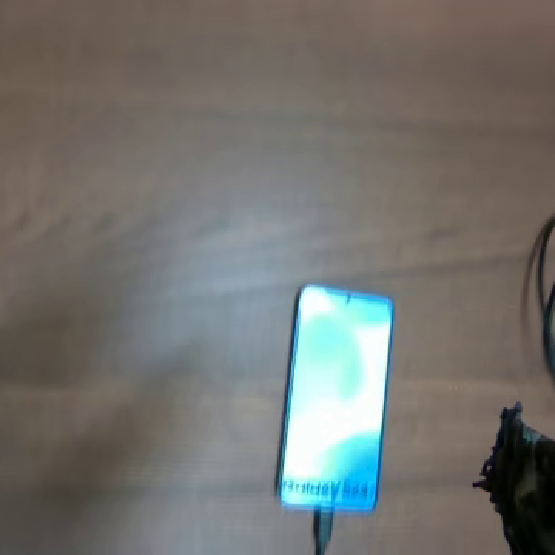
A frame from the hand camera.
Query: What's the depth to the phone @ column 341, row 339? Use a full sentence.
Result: The phone @ column 341, row 339 is at a depth of 37.7 centimetres.
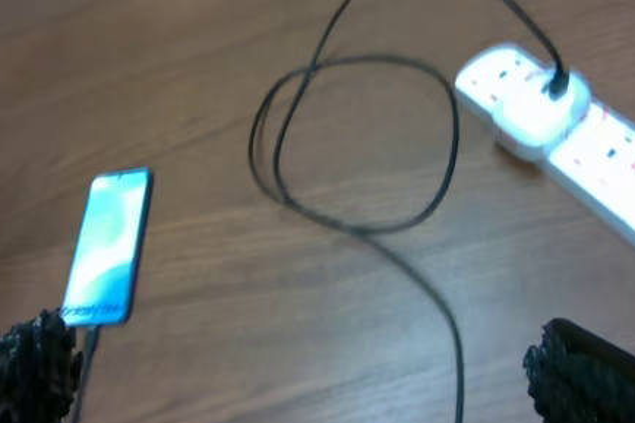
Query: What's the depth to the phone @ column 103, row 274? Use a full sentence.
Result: The phone @ column 103, row 274 is at a depth of 46.0 centimetres.
